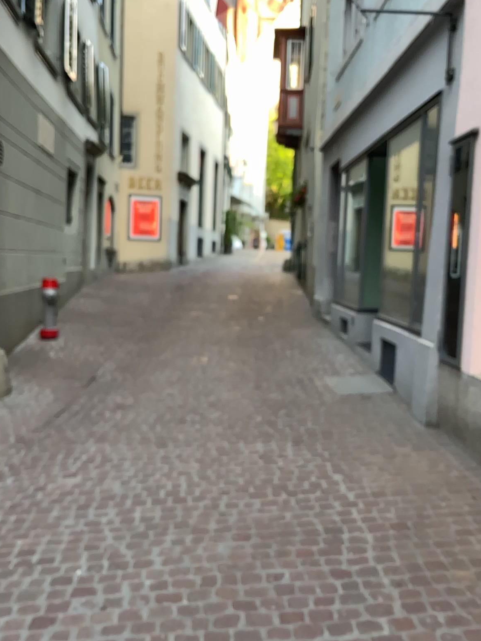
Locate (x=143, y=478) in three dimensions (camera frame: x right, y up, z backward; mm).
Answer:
(-583, -953, -4049)

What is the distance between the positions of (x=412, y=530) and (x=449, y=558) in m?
0.29

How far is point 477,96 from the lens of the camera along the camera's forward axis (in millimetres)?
4206

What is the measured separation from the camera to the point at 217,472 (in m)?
4.10

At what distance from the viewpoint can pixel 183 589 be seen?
2738 millimetres

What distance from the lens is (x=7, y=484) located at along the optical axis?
4.10m

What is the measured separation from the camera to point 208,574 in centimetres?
285

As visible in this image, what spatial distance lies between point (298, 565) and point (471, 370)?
1.96 metres

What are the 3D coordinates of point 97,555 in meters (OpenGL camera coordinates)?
(-0.66, -1.08, -3.09)

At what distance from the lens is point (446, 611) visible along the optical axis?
2501 millimetres

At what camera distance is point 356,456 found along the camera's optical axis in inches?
168

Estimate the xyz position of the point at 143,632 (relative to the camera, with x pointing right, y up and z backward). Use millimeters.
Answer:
(-353, -1139, -2462)

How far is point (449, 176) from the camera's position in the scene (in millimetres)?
4682

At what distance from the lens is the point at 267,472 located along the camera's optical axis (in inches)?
160
